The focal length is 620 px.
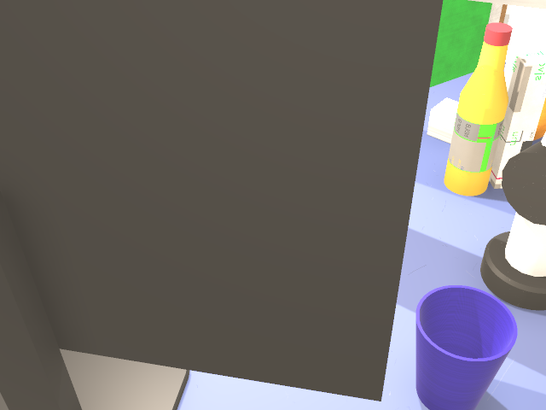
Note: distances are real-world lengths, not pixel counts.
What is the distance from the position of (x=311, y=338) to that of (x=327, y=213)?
12.0 cm

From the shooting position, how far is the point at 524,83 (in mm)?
765

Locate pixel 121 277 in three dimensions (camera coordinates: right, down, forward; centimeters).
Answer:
(-11.1, 5.3, 45.4)

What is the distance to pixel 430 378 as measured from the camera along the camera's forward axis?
565 millimetres

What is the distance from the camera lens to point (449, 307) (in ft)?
1.95

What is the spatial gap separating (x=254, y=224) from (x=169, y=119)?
87 millimetres

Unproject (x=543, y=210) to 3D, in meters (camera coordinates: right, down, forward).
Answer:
(0.270, 0.006, 0.618)

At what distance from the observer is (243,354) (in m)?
0.48

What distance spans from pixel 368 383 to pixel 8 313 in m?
0.28

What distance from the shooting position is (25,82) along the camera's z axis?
1.187 feet

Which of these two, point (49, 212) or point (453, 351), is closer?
point (49, 212)

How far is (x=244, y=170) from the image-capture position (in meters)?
0.37

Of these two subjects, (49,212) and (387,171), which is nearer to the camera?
(387,171)

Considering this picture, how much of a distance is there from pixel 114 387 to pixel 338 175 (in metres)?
0.38

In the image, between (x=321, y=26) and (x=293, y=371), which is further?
(x=293, y=371)

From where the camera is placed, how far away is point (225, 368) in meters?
0.50

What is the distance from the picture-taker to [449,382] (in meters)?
0.55

